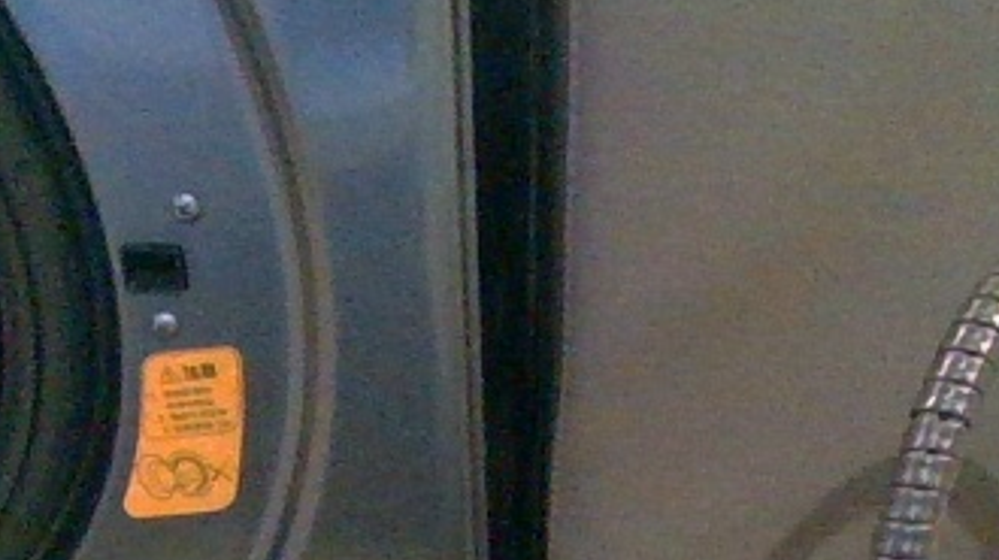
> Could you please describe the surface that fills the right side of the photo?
It is a plain, flat, greyish-beige surface, with a shadow near the bottom right.
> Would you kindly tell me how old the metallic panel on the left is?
Sorry, the photo can't show its age.
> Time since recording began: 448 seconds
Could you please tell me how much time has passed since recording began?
448 seconds
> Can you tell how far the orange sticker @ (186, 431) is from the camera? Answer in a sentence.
The orange sticker @ (186, 431) appears at a camera distance of 37 centimeters.
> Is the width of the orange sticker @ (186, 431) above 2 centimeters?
Yes.
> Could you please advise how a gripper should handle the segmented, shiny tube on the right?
Grip it gently around its segments and avoid bending or pulling it sharply.
